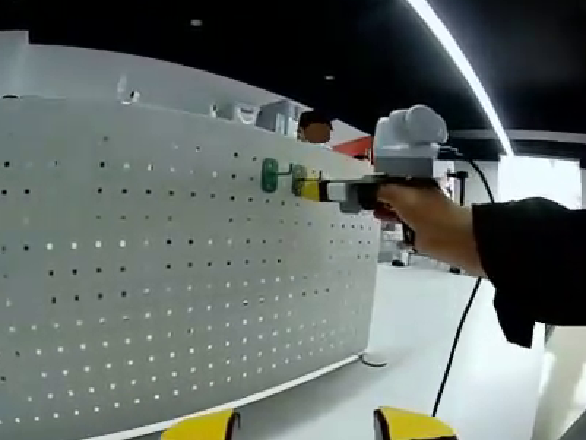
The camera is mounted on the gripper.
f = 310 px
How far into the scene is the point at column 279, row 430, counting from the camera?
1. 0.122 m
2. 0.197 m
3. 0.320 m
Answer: 3
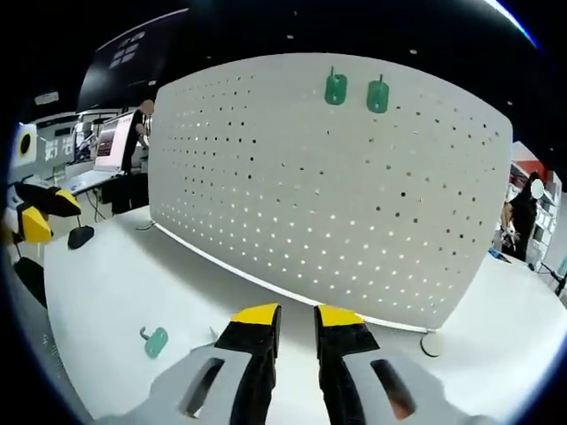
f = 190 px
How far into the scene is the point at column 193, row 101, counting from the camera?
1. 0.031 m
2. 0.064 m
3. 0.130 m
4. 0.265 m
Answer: 4
